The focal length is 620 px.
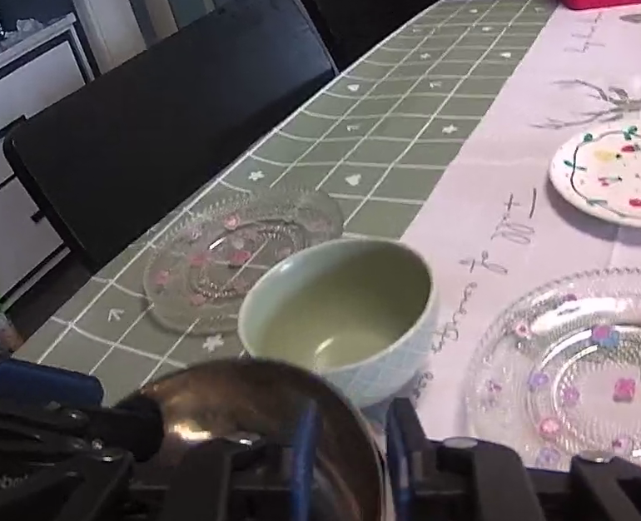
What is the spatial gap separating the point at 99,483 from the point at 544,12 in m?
0.844

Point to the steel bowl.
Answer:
(271,412)

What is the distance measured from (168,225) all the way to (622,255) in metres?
0.350

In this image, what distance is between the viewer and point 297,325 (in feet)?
1.113

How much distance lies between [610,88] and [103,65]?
5.903ft

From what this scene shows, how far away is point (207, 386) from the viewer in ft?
0.613

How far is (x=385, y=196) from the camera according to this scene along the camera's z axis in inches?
18.63

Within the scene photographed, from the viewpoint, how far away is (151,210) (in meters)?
0.554

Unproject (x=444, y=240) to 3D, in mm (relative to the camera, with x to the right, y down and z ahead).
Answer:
(82, -14, 408)

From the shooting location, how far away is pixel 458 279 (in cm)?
37.2

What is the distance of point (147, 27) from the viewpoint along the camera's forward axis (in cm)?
203.2

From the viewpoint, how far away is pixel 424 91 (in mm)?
624

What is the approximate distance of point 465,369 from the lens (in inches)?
12.32

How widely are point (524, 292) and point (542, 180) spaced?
127 millimetres

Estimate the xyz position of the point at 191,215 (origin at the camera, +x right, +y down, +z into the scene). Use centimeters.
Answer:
(-10.9, -3.8, 52.1)

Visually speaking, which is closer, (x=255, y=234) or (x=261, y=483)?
(x=261, y=483)

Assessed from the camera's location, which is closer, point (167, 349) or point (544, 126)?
point (167, 349)

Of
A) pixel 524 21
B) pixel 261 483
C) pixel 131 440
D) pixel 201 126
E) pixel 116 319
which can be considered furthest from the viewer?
pixel 524 21
